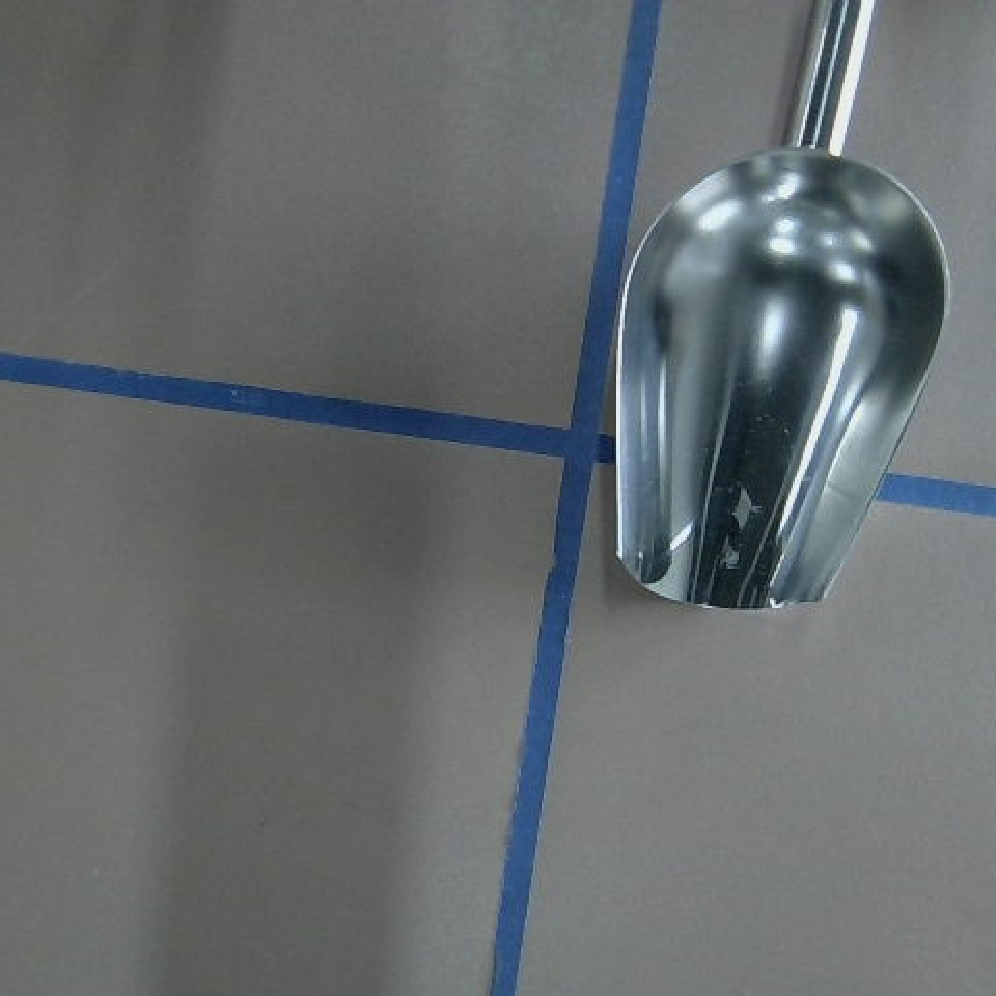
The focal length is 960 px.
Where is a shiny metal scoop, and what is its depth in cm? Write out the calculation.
Pixel: (781, 397)
Opposite edges: (632, 260), (933, 346)
Span in pixels = sqrt((933 - 632)^2 + (346 - 260)^2) = 313 px
Physical span ≈ 9.5 cm
Depth = focal length * physical span / span in pixels = 960 * 9.5 / 313 = 29.1 cm
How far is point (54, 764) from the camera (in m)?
0.354
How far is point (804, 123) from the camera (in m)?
0.290
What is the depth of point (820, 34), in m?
0.291
